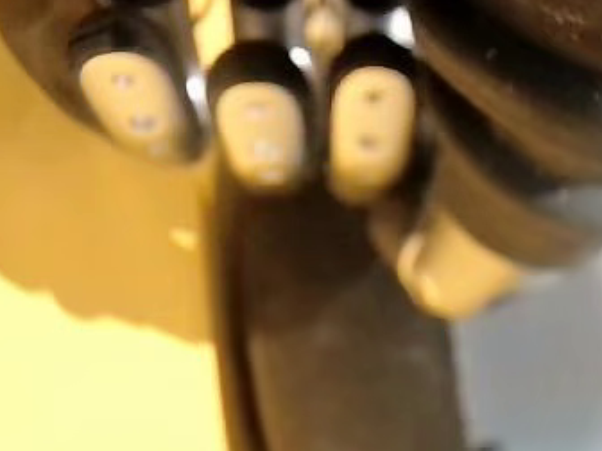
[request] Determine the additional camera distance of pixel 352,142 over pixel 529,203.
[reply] about 31 mm
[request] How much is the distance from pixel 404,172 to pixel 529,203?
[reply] about 36 mm
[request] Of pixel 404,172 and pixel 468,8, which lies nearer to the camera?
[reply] pixel 468,8
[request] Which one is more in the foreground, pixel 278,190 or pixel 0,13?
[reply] pixel 278,190
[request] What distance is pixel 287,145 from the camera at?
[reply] about 98 mm
